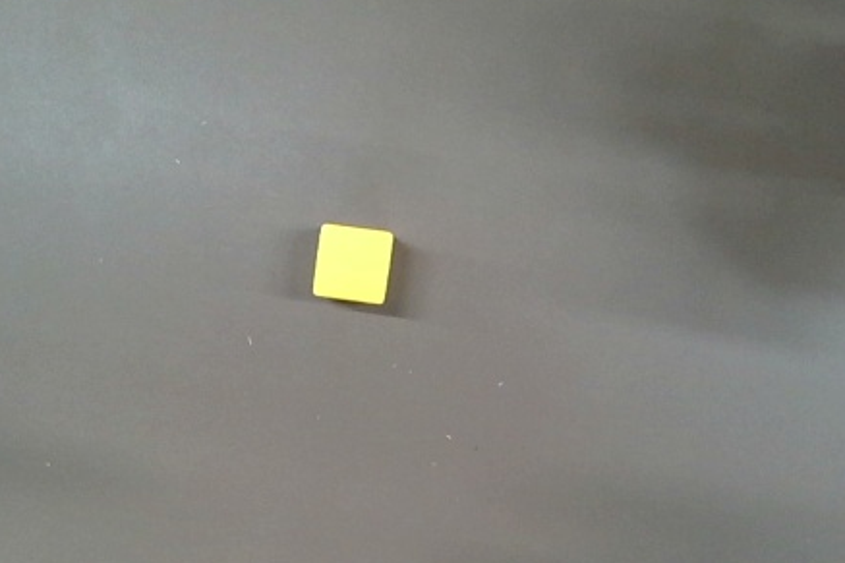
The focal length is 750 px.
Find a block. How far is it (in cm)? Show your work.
Location: (354, 256)
Edge pixels: (348, 301), (358, 227)
Apparent span = sqrt((358 - 348)^2 + (301 - 227)^2) = 75 px
Actual span ≈ 5.1 cm
Distance = focal length * actual span / apparent span = 750 * 5.1 / 75 = 51.0 cm
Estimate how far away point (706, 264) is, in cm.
54.2
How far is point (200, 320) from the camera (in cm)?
57.7
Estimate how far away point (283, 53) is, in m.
0.543
